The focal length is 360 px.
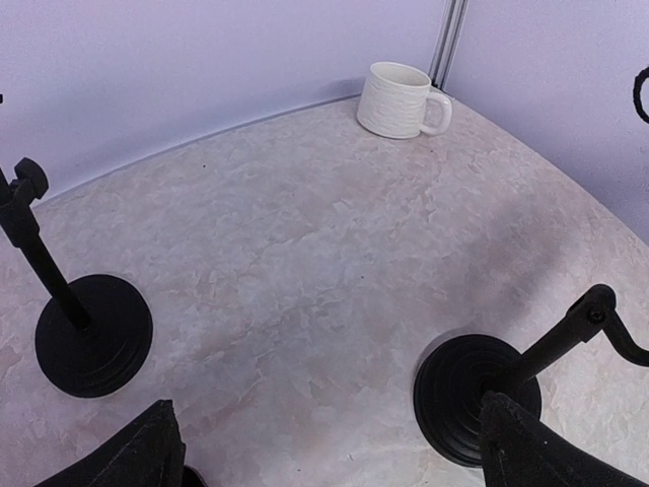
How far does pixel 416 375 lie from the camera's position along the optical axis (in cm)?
26.5

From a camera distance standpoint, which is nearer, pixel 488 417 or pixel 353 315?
pixel 488 417

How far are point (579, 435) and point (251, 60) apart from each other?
22.78 inches

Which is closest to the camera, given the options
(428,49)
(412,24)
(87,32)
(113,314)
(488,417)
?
(488,417)

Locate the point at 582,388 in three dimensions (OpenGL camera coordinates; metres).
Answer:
(0.243, -0.136, -0.259)

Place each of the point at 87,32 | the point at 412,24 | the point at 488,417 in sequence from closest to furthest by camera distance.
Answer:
the point at 488,417
the point at 87,32
the point at 412,24

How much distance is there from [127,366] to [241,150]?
0.30 m

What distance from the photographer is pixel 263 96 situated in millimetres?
504

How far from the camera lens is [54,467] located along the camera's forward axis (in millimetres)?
175

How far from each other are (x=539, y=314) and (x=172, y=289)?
35.3 centimetres

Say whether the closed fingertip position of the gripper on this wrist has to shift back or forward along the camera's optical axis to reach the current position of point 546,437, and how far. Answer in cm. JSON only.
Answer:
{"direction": "back", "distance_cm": 3.1}

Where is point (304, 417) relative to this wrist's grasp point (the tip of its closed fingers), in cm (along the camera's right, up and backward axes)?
(-1.6, -7.3, -14.2)

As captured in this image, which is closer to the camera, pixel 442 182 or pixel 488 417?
pixel 488 417

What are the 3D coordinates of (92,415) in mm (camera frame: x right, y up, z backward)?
(-176, -130, -210)

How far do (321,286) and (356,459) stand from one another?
0.492 feet

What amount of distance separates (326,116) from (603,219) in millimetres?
463

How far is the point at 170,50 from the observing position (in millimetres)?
366

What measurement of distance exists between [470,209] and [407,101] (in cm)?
16.6

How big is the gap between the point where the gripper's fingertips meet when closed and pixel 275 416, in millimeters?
162

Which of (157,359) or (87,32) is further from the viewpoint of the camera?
(87,32)

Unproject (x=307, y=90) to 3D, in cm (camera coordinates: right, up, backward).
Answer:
(-2.9, 24.9, -54.7)

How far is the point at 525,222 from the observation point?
1.326 feet

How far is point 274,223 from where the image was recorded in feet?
1.18

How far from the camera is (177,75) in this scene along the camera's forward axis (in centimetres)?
39.6

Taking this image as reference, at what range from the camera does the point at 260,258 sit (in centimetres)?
32.8

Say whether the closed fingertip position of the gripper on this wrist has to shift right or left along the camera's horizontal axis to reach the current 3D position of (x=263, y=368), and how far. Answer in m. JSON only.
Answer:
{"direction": "left", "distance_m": 0.048}

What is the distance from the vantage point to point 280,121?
19.48 inches
